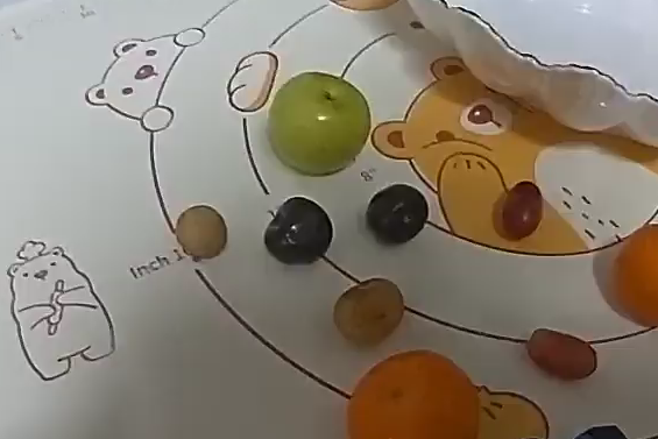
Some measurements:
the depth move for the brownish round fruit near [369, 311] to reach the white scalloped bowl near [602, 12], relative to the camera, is farther
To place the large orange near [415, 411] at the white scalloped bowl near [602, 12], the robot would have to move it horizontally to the right in the image.
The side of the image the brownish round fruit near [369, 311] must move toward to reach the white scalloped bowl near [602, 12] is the right.
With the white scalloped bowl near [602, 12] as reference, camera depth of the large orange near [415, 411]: closer.
